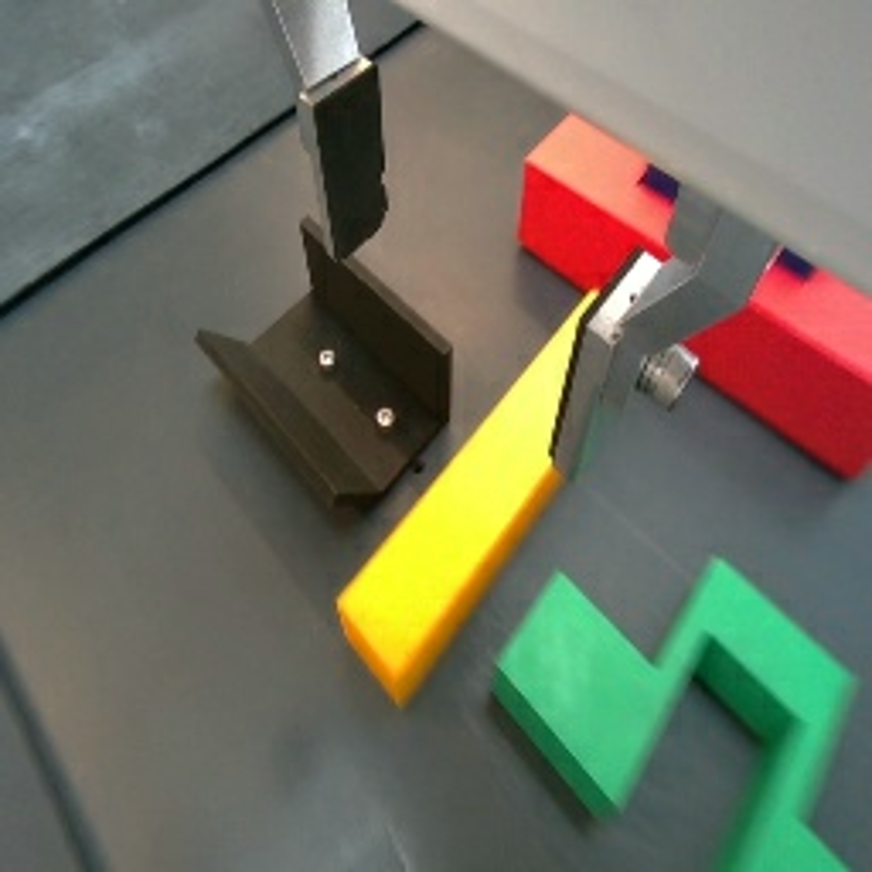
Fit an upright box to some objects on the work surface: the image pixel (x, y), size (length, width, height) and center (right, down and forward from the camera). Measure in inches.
yellow block: [400, 614], [7.0, 1.6, 1.5], [1.2, 1.0, 10.7] in
black metal bracket: [349, 383], [4.7, 3.4, 1.9], [-2.5, -1.0, 11.8] in

